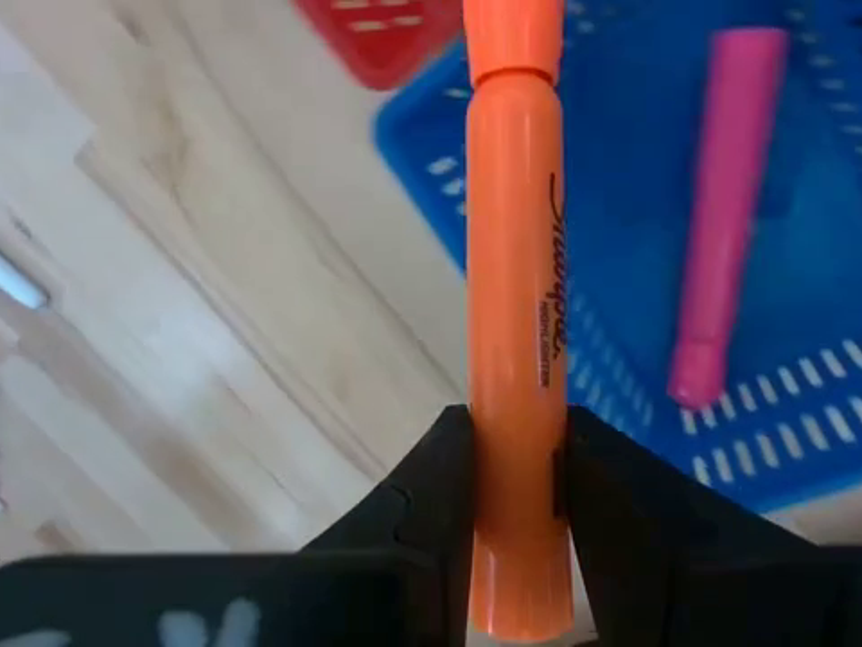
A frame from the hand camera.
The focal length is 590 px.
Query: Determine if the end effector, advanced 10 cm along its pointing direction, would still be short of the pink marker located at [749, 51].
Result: No.
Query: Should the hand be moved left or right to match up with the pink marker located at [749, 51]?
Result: right
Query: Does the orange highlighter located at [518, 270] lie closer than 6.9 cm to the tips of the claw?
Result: Yes.
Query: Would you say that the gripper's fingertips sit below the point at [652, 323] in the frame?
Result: Yes.
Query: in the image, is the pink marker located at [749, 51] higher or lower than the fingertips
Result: Higher.
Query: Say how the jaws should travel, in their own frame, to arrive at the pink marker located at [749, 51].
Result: Right by 6.6 cm, then up by 7.0 cm, then forward by 7.5 cm.
